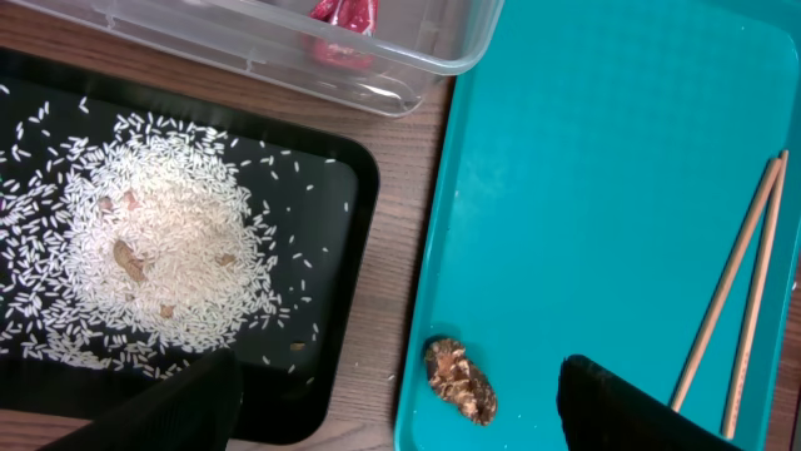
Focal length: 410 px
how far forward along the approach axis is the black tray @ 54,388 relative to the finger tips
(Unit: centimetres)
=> approx. 10.5 cm
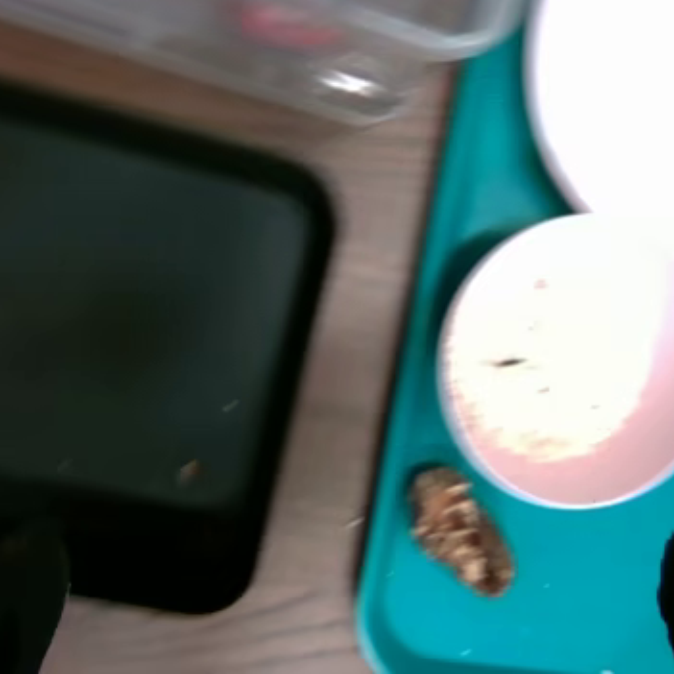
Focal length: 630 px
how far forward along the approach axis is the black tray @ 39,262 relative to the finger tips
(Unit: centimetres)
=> approx. 17.7 cm
